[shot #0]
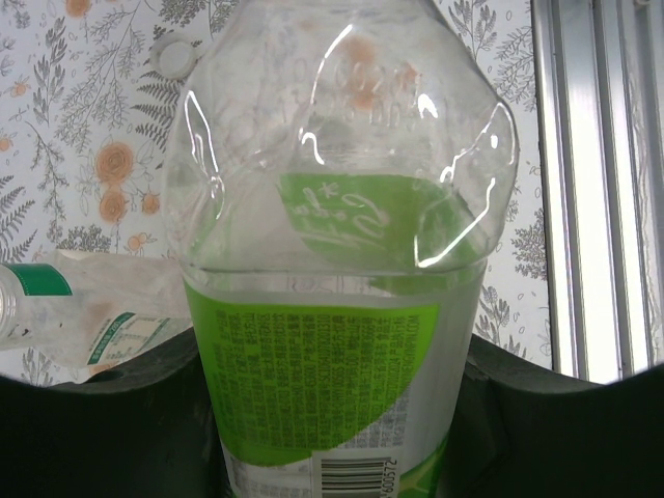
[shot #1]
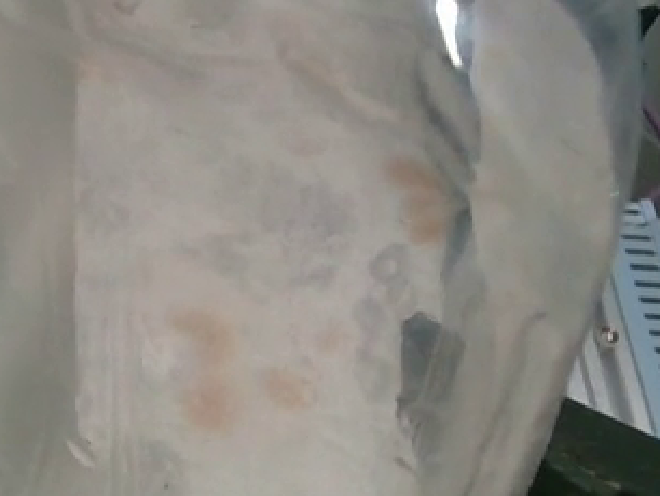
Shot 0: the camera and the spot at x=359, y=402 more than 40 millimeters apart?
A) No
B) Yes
B
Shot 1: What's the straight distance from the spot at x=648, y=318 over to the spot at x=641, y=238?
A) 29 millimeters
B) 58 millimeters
B
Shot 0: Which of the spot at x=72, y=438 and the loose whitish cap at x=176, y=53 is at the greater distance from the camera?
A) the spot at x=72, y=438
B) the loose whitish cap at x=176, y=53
B
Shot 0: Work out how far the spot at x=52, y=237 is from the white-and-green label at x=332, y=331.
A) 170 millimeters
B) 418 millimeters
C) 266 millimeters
B
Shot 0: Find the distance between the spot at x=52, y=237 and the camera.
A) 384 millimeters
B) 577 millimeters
A
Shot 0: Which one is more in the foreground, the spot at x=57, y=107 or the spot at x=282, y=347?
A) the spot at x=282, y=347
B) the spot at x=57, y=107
A
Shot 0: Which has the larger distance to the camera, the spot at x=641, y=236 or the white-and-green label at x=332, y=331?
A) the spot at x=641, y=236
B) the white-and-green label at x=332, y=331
A
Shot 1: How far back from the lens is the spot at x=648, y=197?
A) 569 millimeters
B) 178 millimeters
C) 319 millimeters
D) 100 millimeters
A
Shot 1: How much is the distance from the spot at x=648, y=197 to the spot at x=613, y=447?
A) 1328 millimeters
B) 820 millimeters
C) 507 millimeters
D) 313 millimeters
C
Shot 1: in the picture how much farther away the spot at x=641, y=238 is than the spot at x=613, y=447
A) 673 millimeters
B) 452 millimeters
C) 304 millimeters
B
